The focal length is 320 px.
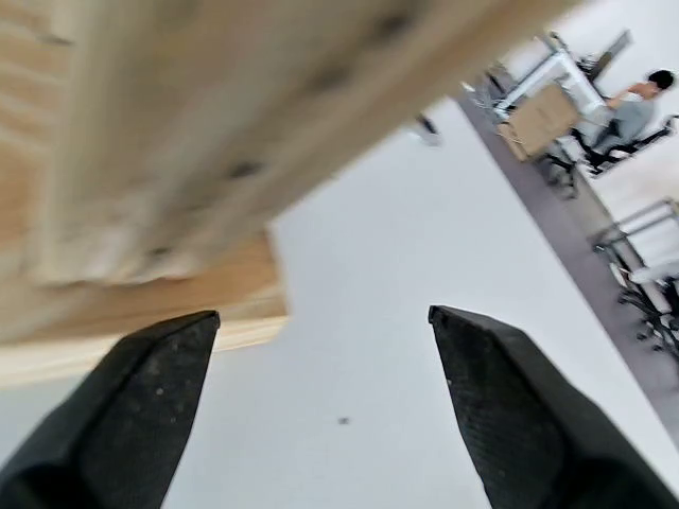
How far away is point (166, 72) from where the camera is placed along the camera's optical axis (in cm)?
4.9

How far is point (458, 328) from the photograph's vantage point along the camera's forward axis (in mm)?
84

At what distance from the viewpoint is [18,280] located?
98 millimetres

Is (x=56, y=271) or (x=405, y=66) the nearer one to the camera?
(x=405, y=66)

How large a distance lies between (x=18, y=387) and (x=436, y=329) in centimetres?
13.2

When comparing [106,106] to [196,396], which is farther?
[196,396]

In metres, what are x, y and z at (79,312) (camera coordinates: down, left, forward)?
(0.010, 0.081, 0.102)

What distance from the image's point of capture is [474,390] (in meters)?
0.075

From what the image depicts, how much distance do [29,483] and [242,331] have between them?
86mm

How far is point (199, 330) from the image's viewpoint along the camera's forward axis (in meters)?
0.088

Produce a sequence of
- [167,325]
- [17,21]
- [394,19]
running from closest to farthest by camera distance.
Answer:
1. [394,19]
2. [167,325]
3. [17,21]

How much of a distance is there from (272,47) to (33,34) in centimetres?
16.2

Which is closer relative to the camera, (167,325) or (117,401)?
(117,401)

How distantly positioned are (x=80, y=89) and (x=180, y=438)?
0.249ft

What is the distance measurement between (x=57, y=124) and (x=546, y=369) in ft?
0.355

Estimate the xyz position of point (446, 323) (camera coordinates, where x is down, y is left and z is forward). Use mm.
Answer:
(12, -32, 92)

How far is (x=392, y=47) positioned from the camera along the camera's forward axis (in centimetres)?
4.9

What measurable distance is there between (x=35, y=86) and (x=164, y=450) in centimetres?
14.8

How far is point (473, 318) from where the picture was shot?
0.265 ft

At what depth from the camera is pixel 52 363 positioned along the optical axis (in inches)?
4.11

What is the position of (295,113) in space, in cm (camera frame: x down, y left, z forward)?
(-3.0, 0.7, 5.7)

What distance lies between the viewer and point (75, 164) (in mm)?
66

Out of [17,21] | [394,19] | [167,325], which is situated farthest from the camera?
[17,21]
